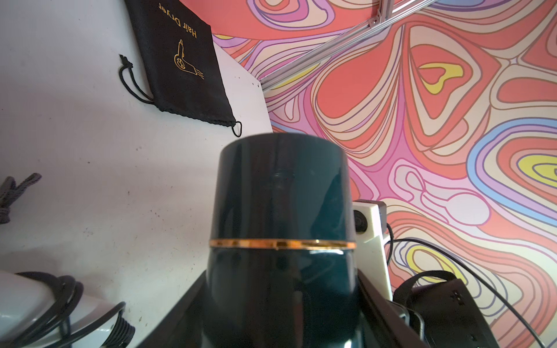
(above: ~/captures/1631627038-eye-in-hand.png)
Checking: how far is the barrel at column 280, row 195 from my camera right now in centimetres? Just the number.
6

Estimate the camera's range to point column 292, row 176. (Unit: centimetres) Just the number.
7

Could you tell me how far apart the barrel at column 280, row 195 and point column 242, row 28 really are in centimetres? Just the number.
61

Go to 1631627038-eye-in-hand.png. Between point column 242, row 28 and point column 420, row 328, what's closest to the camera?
point column 420, row 328

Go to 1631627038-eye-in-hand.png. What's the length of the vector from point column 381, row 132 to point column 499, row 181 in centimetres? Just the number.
31

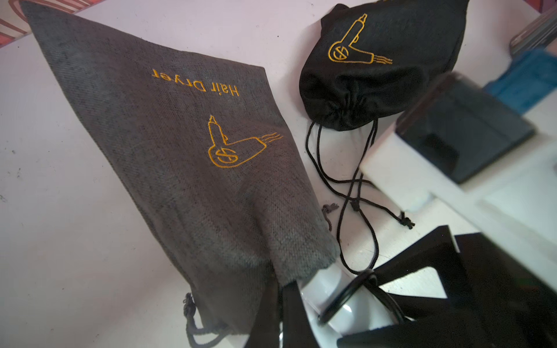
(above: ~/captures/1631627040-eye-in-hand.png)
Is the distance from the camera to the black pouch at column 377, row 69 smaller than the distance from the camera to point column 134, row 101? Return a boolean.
false

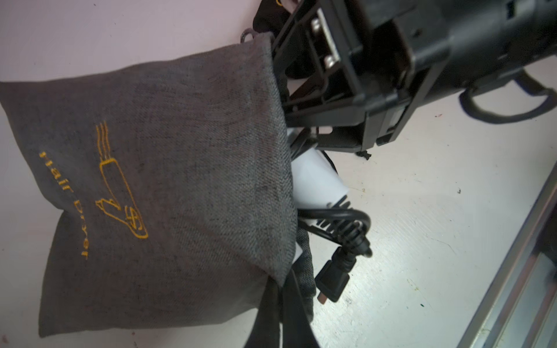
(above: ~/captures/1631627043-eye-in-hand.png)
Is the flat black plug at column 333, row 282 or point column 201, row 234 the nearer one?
point column 201, row 234

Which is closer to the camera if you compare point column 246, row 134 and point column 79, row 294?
point column 246, row 134

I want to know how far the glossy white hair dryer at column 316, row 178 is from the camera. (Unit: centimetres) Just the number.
11

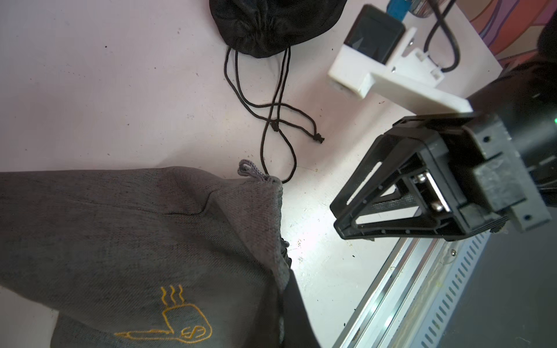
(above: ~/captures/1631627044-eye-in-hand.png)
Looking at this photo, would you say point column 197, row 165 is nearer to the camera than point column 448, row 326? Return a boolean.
true

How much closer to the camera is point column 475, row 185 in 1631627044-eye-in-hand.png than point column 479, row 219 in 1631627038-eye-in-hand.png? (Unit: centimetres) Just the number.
42

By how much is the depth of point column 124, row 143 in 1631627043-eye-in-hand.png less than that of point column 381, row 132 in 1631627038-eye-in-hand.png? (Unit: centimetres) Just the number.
51

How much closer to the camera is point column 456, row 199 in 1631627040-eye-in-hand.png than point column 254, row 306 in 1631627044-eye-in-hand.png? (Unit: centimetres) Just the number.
10

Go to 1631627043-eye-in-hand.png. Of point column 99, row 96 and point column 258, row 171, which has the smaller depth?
point column 258, row 171

